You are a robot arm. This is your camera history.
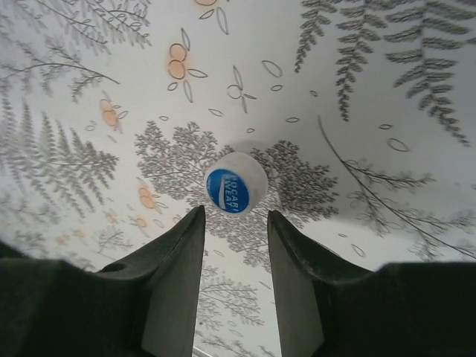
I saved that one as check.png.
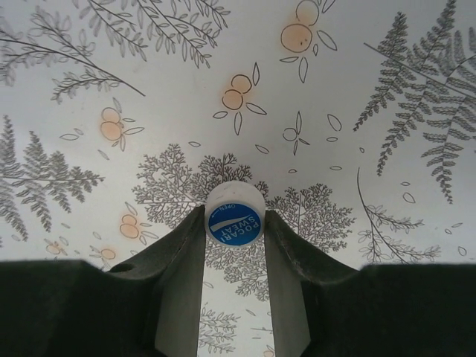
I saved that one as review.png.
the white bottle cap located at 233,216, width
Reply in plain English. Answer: I'd say 3 cm.
